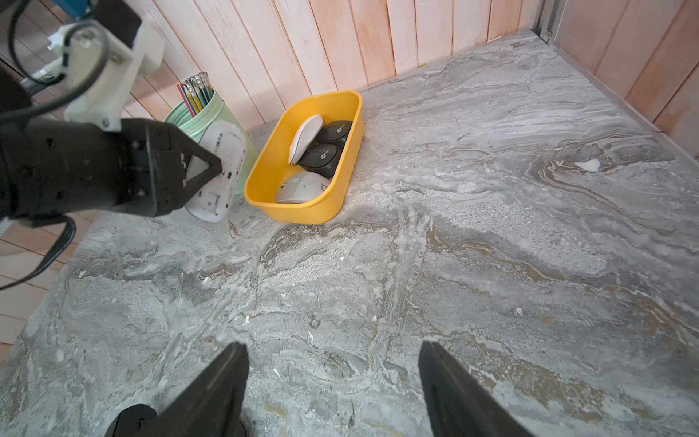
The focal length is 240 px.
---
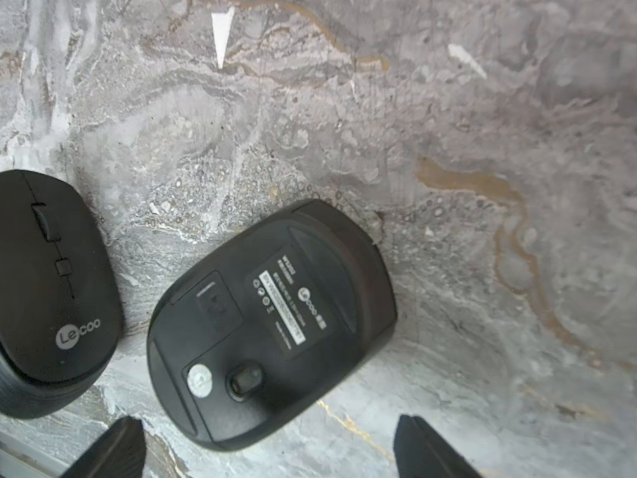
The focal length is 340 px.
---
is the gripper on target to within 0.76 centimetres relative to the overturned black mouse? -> No
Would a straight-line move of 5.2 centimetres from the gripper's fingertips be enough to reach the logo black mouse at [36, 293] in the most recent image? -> No
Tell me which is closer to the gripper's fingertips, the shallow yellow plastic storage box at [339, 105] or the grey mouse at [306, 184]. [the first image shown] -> The grey mouse
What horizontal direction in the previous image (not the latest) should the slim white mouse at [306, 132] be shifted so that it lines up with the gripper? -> Right
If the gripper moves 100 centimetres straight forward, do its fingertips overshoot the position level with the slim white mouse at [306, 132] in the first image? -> Yes
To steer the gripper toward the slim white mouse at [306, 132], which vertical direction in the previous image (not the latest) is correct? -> Up
